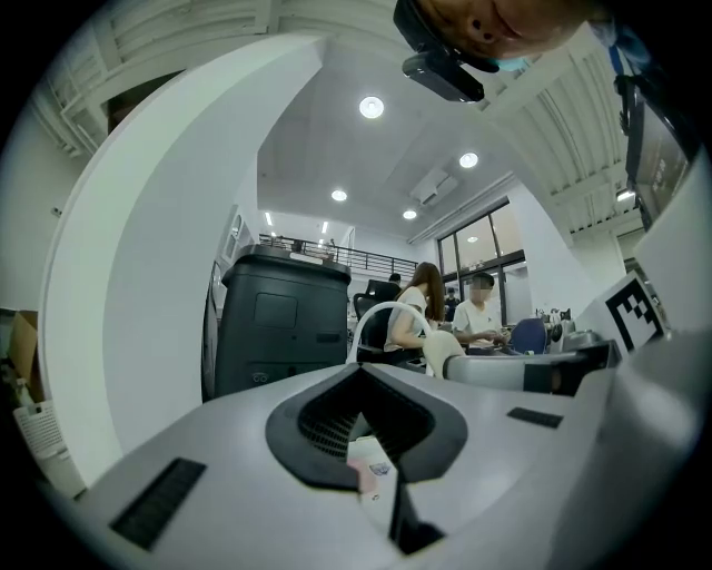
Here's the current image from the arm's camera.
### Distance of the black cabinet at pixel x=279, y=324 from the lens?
0.55 metres

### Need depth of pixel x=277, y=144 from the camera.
3.28 metres

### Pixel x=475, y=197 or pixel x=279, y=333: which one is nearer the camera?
Pixel x=279, y=333

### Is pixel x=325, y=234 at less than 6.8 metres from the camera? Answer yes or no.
Yes

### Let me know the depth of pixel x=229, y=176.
0.28 metres

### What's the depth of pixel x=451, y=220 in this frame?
4.61 metres

